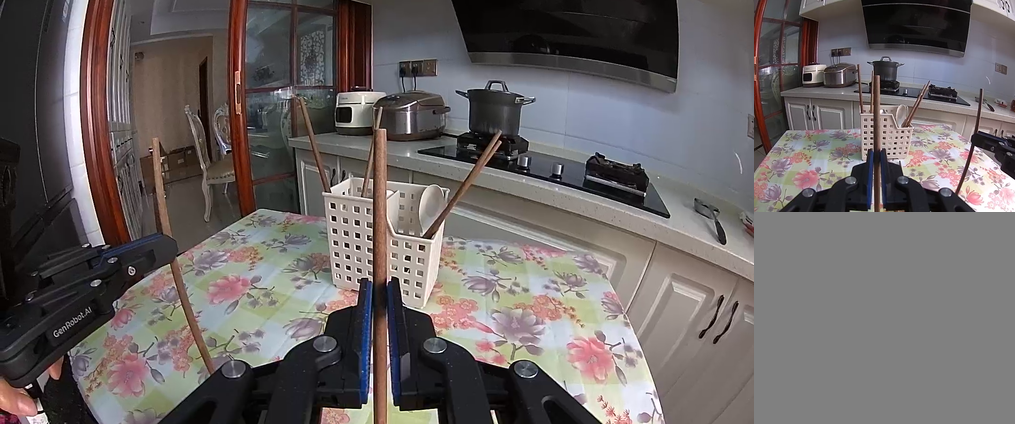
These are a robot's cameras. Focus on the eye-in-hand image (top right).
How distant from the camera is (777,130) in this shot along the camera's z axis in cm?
117.3

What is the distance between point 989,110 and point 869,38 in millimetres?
1148

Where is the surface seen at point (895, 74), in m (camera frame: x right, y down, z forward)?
(0.092, -0.252, 1.076)

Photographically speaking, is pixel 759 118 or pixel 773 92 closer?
pixel 759 118

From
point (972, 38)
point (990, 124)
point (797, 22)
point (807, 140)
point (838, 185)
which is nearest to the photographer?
point (838, 185)

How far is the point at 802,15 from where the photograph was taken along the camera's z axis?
1.098 m

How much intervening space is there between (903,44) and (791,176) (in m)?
1.250

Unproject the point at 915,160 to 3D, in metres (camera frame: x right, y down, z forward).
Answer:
(0.100, 0.167, 0.402)

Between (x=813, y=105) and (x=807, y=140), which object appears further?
(x=813, y=105)

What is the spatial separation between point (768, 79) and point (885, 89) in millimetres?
1160

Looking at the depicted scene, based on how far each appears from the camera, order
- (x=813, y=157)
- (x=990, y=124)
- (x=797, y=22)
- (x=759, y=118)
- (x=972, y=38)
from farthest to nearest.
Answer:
(x=797, y=22) > (x=972, y=38) > (x=759, y=118) > (x=990, y=124) > (x=813, y=157)

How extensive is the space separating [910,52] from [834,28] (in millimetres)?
934

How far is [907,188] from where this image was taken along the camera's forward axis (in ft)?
0.209

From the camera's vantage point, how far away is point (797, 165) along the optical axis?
31.9 cm

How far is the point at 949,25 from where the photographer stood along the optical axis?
0.927 metres

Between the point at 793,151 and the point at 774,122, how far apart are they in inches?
45.04

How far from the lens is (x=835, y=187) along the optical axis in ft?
0.203

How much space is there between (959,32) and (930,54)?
0.389m

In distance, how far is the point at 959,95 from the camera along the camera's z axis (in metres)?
1.153

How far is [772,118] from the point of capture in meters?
1.102

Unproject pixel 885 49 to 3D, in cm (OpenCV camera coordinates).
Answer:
(1.1, -57.7, 132.6)

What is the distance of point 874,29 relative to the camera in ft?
3.678

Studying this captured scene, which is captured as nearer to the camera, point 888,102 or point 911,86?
point 888,102
